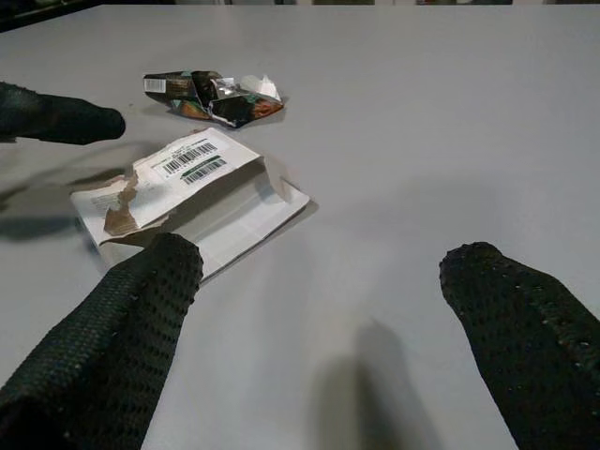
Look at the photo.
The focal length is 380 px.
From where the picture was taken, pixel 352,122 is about 285 mm away.
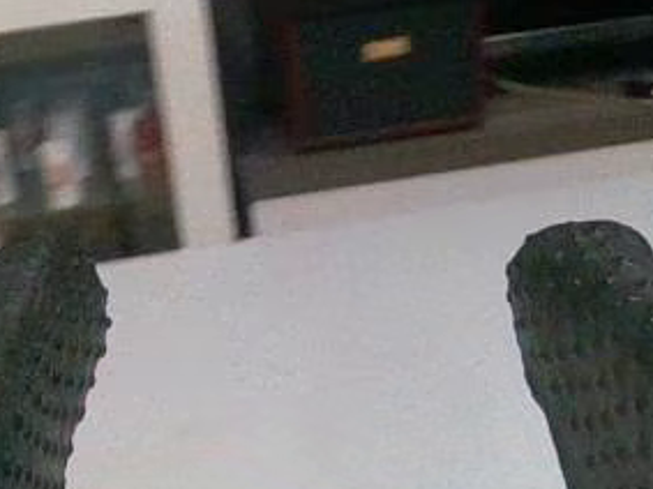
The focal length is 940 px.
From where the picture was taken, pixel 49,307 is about 86 mm away.
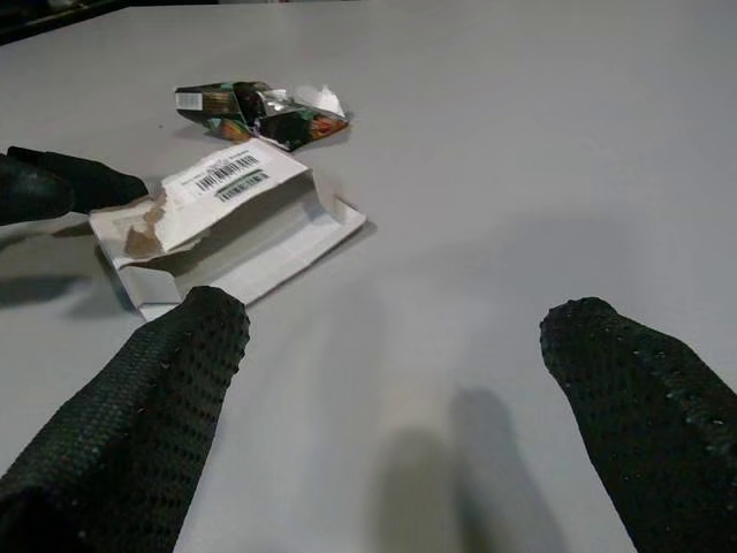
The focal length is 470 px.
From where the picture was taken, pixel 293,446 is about 143 mm away.
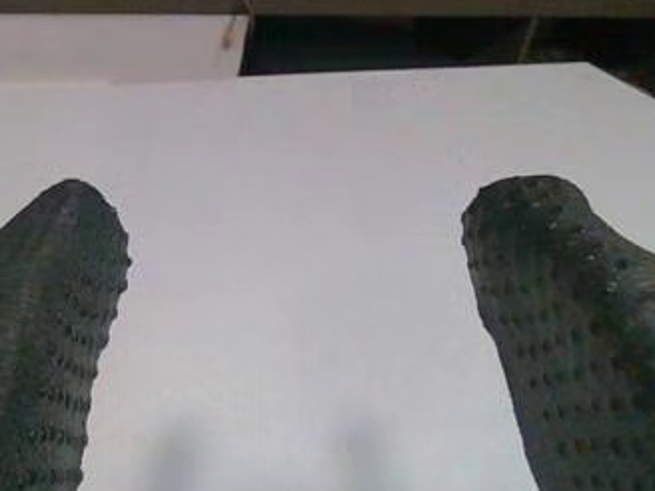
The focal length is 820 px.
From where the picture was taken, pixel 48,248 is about 80 mm away.
